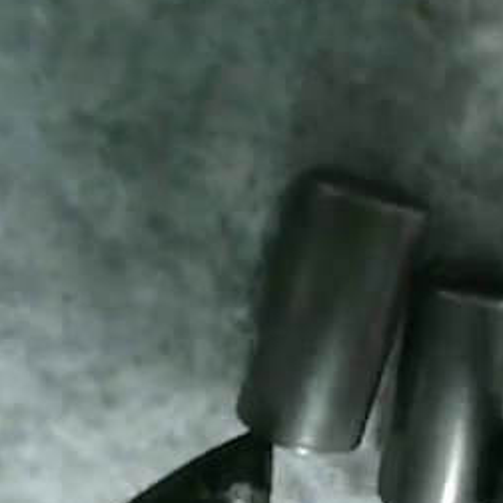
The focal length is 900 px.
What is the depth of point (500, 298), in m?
0.11
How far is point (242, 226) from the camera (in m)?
0.12
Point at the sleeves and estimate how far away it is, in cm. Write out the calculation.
Position in the image: (330, 336)
Edges: (299, 448), (360, 179)
Span in the image = sqrt((360 - 299)**2 + (448 - 179)**2) = 276 px
True span ~ 3.4 cm
Depth = focal length * true span / span in the image = 900 * 3.4 / 276 = 11.1 cm
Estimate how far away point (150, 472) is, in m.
0.13
